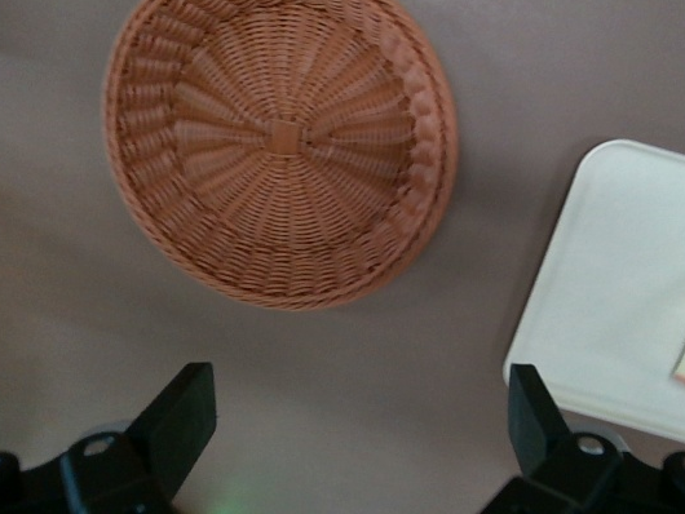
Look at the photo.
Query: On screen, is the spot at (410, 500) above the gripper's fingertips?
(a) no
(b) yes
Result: a
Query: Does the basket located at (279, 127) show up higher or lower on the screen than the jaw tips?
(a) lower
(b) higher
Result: b
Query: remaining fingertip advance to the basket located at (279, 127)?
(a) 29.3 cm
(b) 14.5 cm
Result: a
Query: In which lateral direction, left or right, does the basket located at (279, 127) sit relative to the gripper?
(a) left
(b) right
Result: a
